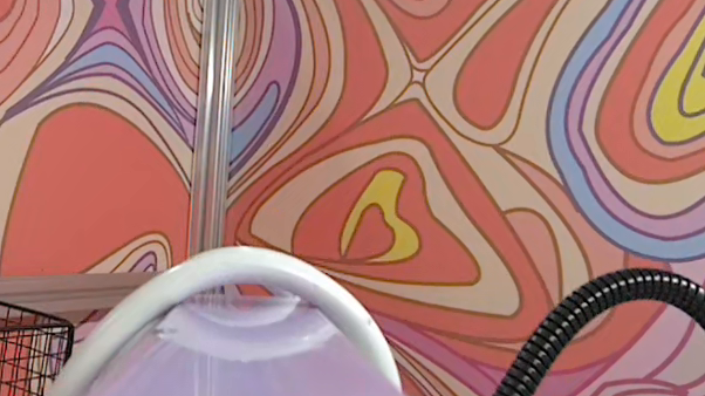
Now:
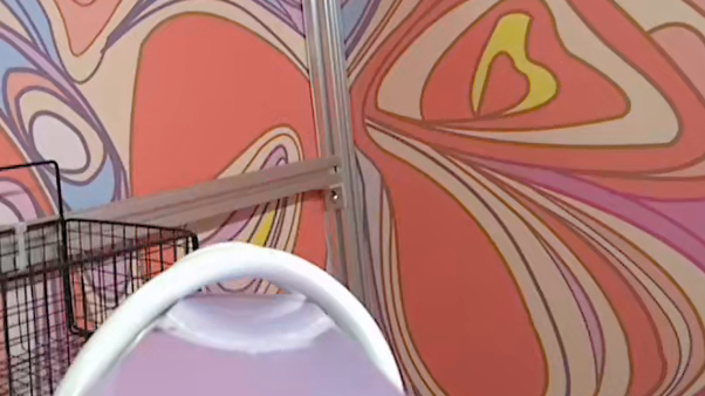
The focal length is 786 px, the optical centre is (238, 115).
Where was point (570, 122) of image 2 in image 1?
[426, 280]
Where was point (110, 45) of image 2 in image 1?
[8, 118]
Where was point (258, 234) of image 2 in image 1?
hidden
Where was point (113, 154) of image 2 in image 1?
out of view
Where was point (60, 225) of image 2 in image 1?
out of view
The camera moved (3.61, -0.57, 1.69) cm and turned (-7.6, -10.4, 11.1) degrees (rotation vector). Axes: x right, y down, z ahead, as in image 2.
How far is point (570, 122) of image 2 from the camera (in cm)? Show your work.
Same point in image 1: (426, 280)
Lens distortion: small, but non-square pixels can throw off triangulation
Estimated depth ≈ 78.0 cm
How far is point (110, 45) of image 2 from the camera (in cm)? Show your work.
Same point in image 1: (8, 118)
Lens distortion: small
Corrected for the turn = (8, 118) rotated by (7.6, 10.4, -11.1) degrees = (150, 45)
Disparity in x = 150 - 110 = 40 px
Pixels from centre = 150 - 238 = -88 px
Depth = (focal length * move right - pixels from centre * move ahead) / disparity = (786 * 3.61 - (-88) * 1.69) / 40 = (2837.46 - (-148.72)) / 40 = 2986.18 / 40 = 74.7 cm
